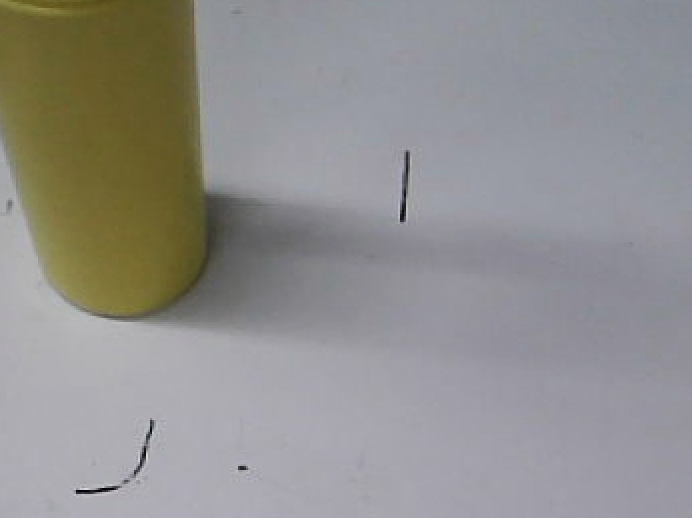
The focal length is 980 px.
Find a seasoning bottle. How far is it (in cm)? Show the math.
Pixel: (89, 129)
Opposite edges: (1, 130), (199, 118)
Size in the image = √((199 − 1)² + (130 − 118)²) = 198 px
Physical size ≈ 5.8 cm
Distance = focal length × physical size ÷ size in the image = 980 × 5.8 ÷ 198 = 28.7 cm
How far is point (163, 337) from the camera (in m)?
0.365
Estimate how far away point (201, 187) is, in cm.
34.3
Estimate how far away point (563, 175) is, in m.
0.423
